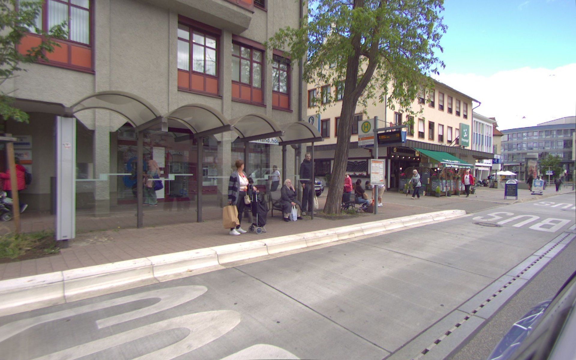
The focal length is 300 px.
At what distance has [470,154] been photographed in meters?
33.0

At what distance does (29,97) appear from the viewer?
7.49m

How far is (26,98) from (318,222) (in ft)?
26.3

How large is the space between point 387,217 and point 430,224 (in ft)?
4.03

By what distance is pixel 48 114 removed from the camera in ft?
30.7

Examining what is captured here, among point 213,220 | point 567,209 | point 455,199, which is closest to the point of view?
point 213,220

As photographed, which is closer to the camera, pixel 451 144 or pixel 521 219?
pixel 521 219

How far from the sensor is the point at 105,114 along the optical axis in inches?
334

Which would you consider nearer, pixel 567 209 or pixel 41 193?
pixel 41 193

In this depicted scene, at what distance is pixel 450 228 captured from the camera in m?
8.24

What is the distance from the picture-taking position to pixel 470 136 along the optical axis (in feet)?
111

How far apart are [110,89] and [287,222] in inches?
195

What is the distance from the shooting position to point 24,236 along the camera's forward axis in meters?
5.74

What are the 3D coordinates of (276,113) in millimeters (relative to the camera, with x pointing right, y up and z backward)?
(-315, 2593, -12654)

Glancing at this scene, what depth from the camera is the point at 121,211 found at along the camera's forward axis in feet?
30.9

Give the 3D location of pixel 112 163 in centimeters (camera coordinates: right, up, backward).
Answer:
(-613, 43, -1060)

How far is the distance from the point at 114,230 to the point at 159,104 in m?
4.49

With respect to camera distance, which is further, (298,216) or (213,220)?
(298,216)

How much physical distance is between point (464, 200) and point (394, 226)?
36.8 feet

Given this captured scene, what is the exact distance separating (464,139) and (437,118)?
2946mm

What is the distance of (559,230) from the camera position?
28.3 ft

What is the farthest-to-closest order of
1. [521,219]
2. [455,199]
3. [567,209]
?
[455,199], [567,209], [521,219]

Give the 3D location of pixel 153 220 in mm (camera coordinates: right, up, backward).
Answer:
(-3506, -1131, -8007)
